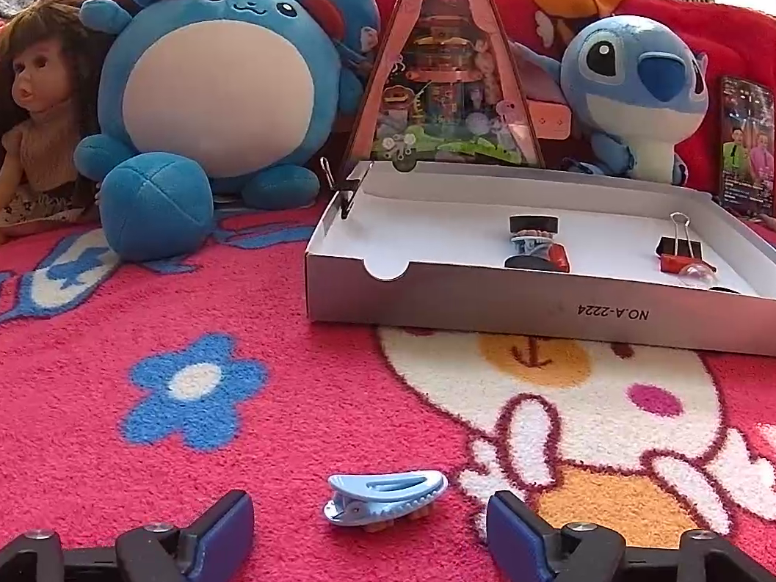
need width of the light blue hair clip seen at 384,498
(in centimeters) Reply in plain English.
I'd say 1.5 cm.

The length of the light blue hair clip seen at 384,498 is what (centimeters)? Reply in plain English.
I'd say 3.5 cm.

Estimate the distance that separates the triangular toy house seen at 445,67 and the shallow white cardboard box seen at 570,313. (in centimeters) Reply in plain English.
About 27.7 cm apart.

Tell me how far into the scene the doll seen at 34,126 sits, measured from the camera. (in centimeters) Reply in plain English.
About 38.7 cm from the camera.

